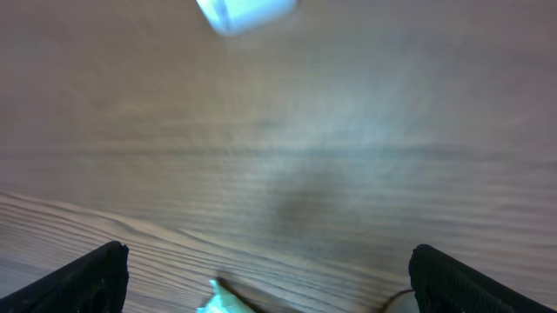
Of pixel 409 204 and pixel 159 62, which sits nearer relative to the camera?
pixel 409 204

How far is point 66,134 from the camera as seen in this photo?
1.026 feet

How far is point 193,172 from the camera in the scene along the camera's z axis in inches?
11.25

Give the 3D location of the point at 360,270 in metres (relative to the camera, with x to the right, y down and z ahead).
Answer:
(0.076, 0.104, 0.254)

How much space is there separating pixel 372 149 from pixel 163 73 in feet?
0.75

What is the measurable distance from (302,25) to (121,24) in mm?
201

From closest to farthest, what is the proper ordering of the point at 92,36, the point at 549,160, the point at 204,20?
the point at 549,160
the point at 204,20
the point at 92,36

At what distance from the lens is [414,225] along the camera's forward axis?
0.25 meters

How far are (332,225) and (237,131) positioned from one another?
129 mm

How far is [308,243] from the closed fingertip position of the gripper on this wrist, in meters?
0.18

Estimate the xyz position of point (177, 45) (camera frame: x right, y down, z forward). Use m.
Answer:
(-0.104, -0.116, 0.298)

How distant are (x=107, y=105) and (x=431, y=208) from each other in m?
0.34

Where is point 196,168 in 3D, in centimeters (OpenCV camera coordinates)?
(-8.1, 1.3, 28.5)

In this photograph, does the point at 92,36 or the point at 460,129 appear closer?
the point at 460,129

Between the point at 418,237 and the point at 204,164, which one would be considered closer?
the point at 418,237

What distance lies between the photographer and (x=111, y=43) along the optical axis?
31.1cm

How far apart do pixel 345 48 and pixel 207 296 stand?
27.6cm

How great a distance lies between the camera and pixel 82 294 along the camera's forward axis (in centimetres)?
7.0

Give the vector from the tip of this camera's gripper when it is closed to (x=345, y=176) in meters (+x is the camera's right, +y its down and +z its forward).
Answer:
(0.065, -0.016, 0.167)

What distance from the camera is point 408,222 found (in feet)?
0.82

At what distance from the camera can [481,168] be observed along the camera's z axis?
9.59 inches

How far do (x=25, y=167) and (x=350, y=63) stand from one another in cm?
37.3

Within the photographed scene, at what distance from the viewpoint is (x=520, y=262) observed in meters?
0.23

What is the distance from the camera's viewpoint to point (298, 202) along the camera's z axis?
0.27 m

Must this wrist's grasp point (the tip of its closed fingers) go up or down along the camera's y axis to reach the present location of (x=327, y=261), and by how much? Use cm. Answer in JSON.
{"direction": "down", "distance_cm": 6.3}

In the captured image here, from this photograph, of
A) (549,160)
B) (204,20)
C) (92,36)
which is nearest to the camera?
(549,160)

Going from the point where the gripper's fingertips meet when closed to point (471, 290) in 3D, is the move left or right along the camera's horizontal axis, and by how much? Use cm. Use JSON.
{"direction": "right", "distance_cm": 4.8}
